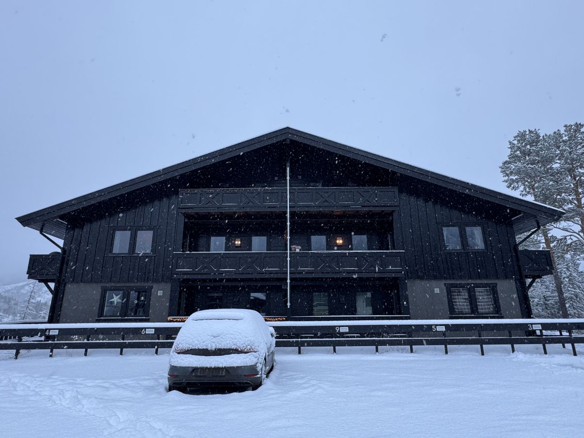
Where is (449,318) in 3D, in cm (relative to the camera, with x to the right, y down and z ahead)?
(764, 483, 1685)

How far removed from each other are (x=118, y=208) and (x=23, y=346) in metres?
8.85

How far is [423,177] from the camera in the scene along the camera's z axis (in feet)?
60.3

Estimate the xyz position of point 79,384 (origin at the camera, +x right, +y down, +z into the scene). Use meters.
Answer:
(-4.43, 3.46, 7.16)

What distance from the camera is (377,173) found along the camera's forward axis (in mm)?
20746

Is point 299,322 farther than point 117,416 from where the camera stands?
Yes

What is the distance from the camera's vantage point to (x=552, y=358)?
9.88 m

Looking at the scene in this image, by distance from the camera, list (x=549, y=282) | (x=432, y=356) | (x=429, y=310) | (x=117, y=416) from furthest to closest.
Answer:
(x=549, y=282)
(x=429, y=310)
(x=432, y=356)
(x=117, y=416)

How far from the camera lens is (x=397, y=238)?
1836cm

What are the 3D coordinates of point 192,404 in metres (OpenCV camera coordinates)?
(-1.62, 3.02, 5.61)

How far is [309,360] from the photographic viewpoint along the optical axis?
33.2 feet

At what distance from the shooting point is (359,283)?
1953cm

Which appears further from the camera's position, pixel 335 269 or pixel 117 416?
pixel 335 269

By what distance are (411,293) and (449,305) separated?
1949 mm

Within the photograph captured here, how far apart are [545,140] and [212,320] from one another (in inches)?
1376

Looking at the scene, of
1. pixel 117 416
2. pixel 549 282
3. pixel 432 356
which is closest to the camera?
pixel 117 416

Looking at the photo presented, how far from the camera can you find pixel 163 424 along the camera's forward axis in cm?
459

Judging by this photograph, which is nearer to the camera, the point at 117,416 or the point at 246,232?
the point at 117,416

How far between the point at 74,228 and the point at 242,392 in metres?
16.3

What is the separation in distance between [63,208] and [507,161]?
35837 mm

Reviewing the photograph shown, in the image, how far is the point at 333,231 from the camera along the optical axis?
20576mm

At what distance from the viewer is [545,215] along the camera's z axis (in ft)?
56.0

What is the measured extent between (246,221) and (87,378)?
12965 mm
